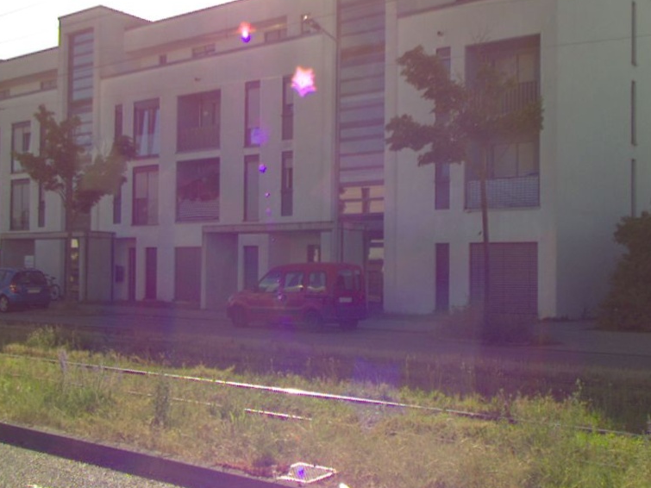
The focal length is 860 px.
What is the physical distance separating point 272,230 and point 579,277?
31.9 ft

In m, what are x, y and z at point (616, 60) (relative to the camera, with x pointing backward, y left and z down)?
(-30.74, -10.10, -6.19)

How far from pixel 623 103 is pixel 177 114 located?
1726 cm

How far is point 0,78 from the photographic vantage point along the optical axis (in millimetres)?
45497

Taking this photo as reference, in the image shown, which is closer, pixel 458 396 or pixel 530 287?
pixel 458 396

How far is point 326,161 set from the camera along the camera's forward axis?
30.8m

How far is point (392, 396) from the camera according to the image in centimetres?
1023

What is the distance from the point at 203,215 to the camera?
114 feet

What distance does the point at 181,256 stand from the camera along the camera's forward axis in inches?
1388

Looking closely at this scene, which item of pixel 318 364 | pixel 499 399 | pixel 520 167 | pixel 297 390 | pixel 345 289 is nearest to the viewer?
pixel 499 399

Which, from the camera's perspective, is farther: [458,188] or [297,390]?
[458,188]

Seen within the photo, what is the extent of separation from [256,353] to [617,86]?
20.1 m

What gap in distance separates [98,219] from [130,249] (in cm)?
198

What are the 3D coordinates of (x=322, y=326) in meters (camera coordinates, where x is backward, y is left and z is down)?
(-21.40, 0.08, 1.98)

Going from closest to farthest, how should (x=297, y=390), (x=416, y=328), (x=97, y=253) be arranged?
(x=297, y=390) → (x=416, y=328) → (x=97, y=253)

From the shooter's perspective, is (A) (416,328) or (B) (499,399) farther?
(A) (416,328)

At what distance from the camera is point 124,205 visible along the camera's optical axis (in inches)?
1467

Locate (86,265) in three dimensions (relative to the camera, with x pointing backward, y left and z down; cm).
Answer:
(-3404, 962, 83)

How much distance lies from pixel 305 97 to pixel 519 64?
7726 mm

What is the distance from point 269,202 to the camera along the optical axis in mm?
32464

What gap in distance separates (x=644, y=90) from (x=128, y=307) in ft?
69.1

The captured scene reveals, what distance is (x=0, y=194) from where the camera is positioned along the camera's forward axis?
141ft

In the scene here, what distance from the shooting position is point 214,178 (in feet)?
119
